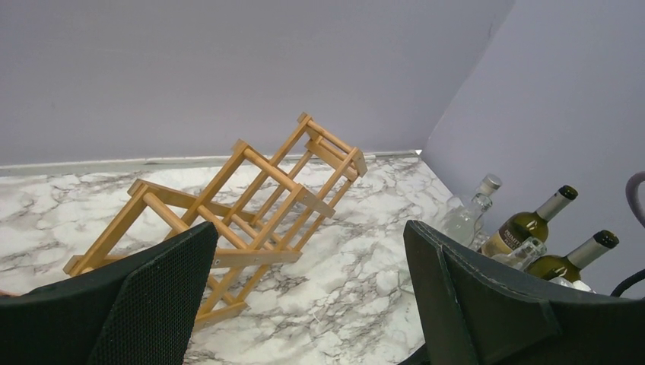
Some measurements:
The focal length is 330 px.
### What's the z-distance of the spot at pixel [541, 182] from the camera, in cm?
81.0 centimeters

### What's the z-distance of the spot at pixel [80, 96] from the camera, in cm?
57.3 centimeters

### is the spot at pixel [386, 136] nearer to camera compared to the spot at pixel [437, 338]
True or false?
false

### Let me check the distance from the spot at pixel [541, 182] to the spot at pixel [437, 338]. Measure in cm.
86.3 centimeters

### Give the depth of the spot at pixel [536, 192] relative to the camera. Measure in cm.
82.4 centimeters

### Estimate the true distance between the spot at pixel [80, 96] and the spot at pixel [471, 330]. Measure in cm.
70.5 centimeters

